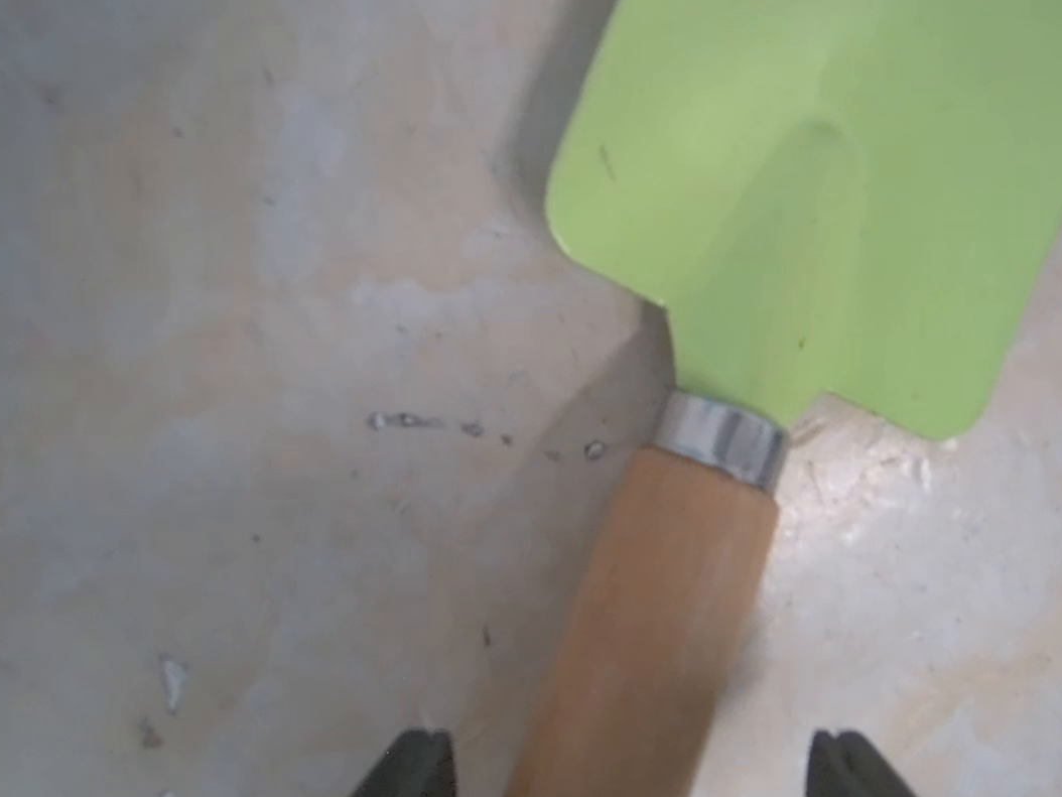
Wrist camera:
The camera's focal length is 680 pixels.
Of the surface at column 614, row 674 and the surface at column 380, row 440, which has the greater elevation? The surface at column 614, row 674.
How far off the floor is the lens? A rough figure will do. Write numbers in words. Ten centimetres.
